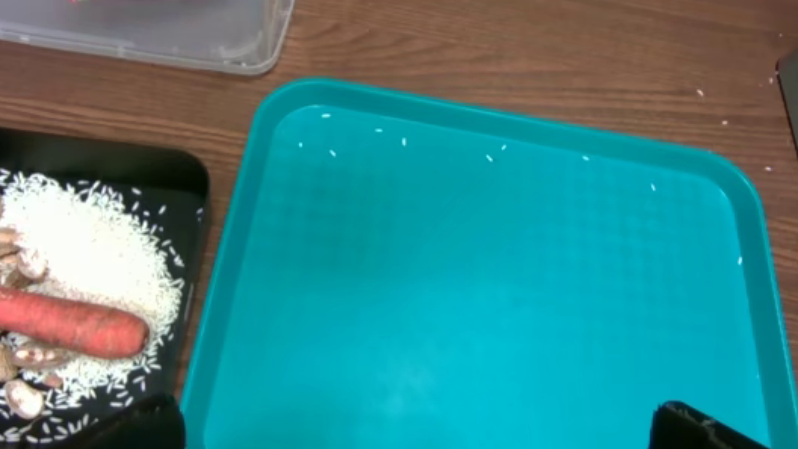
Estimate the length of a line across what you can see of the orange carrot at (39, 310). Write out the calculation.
Physical size ≈ 2.3 cm
Edge pixels: (34, 338), (42, 296)
Apparent size = √((42 − 34)² + (338 − 296)²) = 43 px
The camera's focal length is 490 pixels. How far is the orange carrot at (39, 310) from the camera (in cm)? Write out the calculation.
Depth = focal length × physical size / apparent size = 490 × 2.3 / 43 = 26.2 cm
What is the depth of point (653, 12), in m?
0.49
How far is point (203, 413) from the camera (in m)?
0.29
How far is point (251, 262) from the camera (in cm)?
33.0
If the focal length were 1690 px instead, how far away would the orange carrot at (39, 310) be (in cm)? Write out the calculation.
Depth = focal length × physical size / apparent size = 1690 × 2.3 / 43 = 90.4 cm
